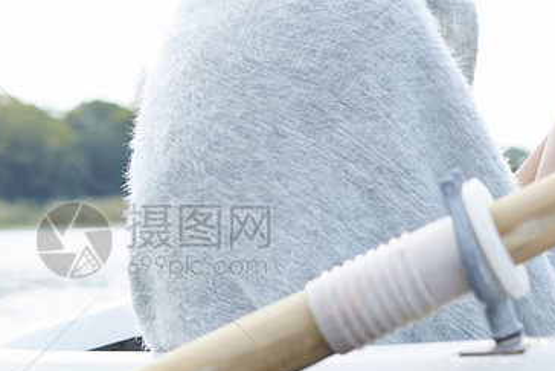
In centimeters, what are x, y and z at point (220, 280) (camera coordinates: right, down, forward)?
(-10, 16, 232)

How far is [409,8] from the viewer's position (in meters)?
2.09

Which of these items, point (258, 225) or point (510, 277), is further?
point (258, 225)

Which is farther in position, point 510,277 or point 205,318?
point 205,318

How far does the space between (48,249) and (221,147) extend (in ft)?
6.10

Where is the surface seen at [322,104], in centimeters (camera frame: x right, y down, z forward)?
(7, -12, 213)

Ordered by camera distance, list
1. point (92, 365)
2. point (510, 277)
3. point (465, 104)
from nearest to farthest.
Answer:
point (510, 277), point (465, 104), point (92, 365)

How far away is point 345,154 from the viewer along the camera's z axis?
214 centimetres

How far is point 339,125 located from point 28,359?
1.14 meters

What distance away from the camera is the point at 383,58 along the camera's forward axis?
6.83 ft

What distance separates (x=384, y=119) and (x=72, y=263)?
2.13 m

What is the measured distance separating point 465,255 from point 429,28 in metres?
0.51

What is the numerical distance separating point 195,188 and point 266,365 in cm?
53

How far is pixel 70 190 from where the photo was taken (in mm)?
49786

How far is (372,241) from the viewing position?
2.17m

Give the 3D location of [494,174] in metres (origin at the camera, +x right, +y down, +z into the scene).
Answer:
(0.32, -0.02, 2.10)

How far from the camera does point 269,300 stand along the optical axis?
7.37ft

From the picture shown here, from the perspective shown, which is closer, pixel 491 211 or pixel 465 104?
pixel 491 211

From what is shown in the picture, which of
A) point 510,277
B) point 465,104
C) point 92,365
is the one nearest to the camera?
point 510,277

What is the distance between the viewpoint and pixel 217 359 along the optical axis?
6.01ft

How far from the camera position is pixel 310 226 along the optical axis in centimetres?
219

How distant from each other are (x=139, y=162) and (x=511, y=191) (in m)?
0.66

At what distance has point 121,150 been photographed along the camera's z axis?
331 centimetres
